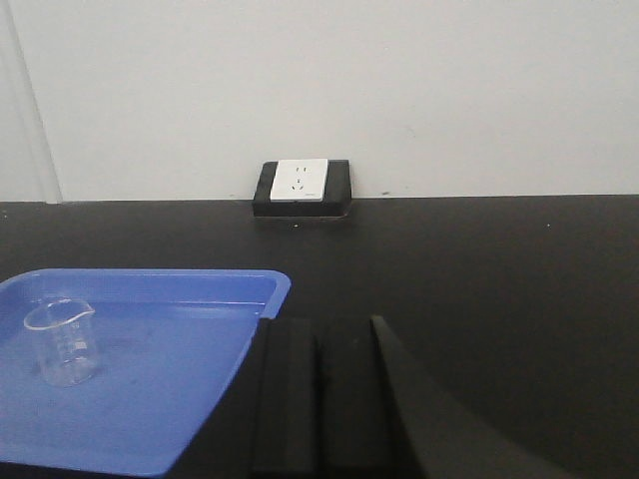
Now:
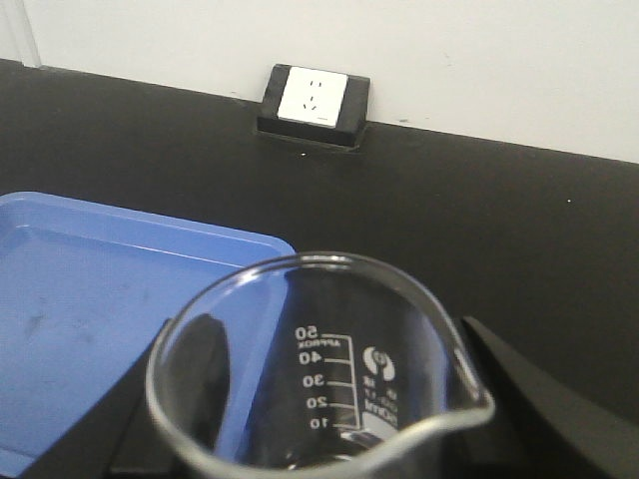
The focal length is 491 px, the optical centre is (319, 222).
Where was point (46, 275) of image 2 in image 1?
[57, 332]
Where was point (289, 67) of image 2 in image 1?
[276, 162]
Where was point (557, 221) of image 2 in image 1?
[540, 239]
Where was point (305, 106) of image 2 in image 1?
[293, 187]
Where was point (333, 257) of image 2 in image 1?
moved
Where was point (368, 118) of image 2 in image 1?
[353, 195]
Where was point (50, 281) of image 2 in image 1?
[60, 335]
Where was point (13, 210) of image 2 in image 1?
[30, 285]
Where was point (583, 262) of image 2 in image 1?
[571, 263]
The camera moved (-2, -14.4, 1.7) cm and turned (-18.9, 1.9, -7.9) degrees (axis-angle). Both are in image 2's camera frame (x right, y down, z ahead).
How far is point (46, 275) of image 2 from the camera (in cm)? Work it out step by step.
In image 1: (57, 332)
Lens distortion: small
With the camera's turn undone = (57, 332) rotated by (18.9, -1.9, 7.9) degrees = (36, 130)
Disparity in y = 130 - 275 = -145 px
Pixels from centre = 130 - 222 = -92 px
Depth = (focal length * move down - pixels from centre * move ahead) / disparity = (491 * (-14.4) - (-92) * 1.7) / (-145) = (-7070.4 - (-156.4)) / (-145) = -6914 / (-145) = 47.7 cm
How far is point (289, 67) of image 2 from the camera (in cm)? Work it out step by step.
In image 1: (276, 162)
Lens distortion: small
With the camera's turn undone = (276, 162) rotated by (18.9, -1.9, 7.9) degrees = (276, -24)
Disparity in y = -24 - 67 = -91 px
Pixels from centre = -24 - 222 = -246 px
Depth = (focal length * move down - pixels from centre * move ahead) / disparity = (491 * (-14.4) - (-246) * 1.7) / (-91) = (-7070.4 - (-418.2)) / (-91) = -6652.2 / (-91) = 73.1 cm
